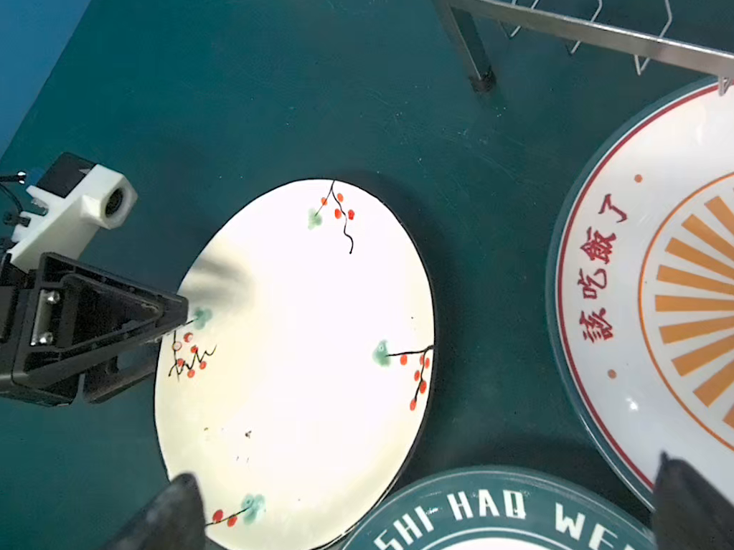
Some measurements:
Q1. What's the z-distance of the point at (663, 280) from the camera? (in inches)
A1. 8.4 inches

Q2. What's the z-distance of the point at (546, 267) from the camera? (in inches)
A2. 9.6 inches

Q3. What's the z-distance of the point at (228, 514) from the camera? (in inches)
A3. 11.7 inches

Q4. What's the z-distance of the point at (270, 495) from the camera? (in inches)
A4. 11.5 inches

Q5. What's the z-distance of the point at (156, 54) from the camera? (in inches)
A5. 19.4 inches

Q6. What's the z-distance of the point at (168, 41) from the camera? (in inches)
A6. 19.2 inches

